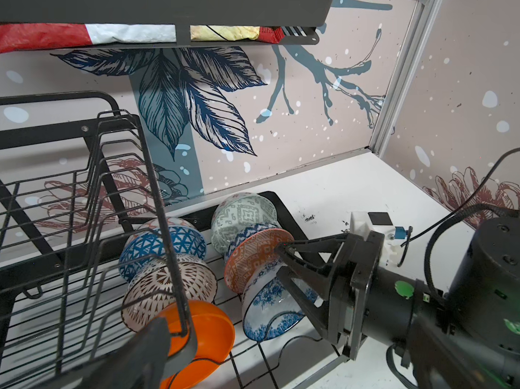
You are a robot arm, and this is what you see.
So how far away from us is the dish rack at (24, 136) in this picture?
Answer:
25.1 centimeters
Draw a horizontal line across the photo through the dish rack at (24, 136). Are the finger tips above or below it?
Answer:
below
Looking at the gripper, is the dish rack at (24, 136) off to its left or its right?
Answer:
left
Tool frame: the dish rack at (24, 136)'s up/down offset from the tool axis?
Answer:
up by 1.8 centimeters
